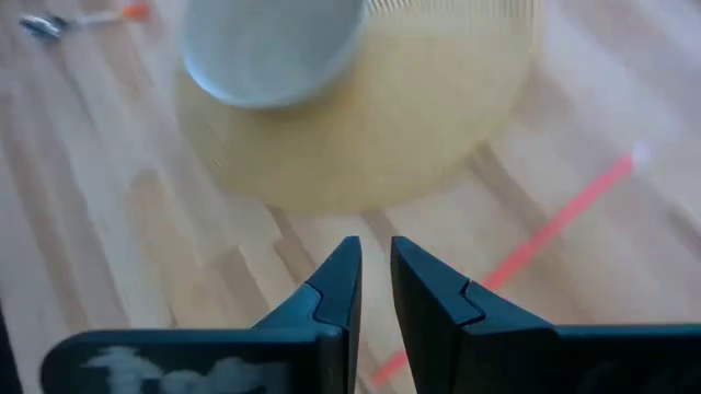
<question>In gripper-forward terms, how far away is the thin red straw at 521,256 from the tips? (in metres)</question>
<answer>Approx. 0.142m</answer>
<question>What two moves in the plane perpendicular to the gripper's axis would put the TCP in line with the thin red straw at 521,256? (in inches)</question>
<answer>Right 4.8in, down 3.3in</answer>
